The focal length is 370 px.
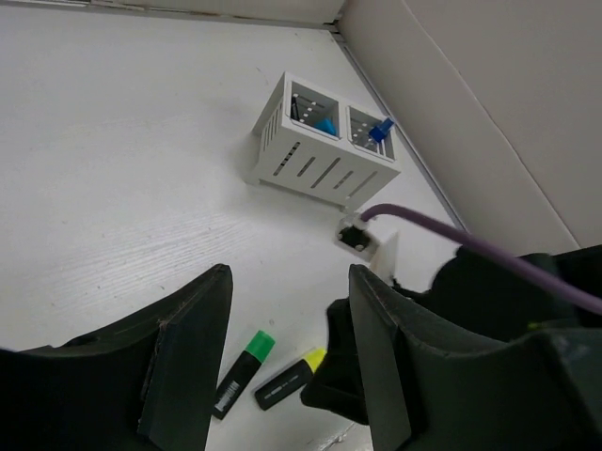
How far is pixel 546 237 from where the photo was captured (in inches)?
27.50

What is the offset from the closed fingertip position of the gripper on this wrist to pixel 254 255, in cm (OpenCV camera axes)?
(-6.1, 1.7, 35.1)

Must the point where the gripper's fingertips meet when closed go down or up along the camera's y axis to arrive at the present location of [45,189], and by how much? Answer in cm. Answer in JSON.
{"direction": "up", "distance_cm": 6.3}

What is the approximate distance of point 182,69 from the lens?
0.585 m

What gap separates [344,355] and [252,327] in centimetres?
19.6

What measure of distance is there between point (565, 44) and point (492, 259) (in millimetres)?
601

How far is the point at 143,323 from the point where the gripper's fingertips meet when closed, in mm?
72

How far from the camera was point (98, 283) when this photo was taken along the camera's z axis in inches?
15.53

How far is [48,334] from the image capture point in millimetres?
355

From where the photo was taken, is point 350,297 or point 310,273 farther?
point 310,273

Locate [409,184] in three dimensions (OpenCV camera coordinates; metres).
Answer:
(0.213, -0.093, 0.740)

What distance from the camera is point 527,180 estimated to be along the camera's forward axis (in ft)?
2.283

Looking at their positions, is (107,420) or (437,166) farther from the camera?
(437,166)

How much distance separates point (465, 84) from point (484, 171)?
0.589 ft

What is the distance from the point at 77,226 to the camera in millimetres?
409

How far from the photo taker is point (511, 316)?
19.1cm

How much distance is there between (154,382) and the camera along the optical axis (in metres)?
0.074

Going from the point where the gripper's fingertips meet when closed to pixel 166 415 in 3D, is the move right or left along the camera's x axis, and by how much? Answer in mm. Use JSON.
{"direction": "left", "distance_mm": 24}

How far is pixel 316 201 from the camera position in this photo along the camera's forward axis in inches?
23.47

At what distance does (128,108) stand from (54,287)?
0.865 feet

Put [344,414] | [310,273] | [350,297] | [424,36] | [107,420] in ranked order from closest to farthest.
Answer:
[107,420] < [350,297] < [344,414] < [310,273] < [424,36]

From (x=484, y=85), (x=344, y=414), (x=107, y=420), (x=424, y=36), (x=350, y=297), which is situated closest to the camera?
(x=107, y=420)

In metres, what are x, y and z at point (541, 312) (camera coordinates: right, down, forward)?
(0.122, 0.042, 0.187)

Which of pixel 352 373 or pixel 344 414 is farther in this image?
pixel 344 414

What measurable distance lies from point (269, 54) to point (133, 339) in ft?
2.401

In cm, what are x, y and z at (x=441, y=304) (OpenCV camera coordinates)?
(8.1, 4.3, 21.4)

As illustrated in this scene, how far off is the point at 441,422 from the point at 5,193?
1.581ft
